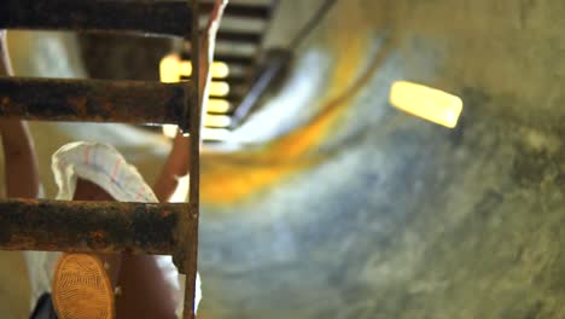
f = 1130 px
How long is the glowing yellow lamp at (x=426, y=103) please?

The span of the glowing yellow lamp at (x=426, y=103) along its longest direction is 0.27 metres.

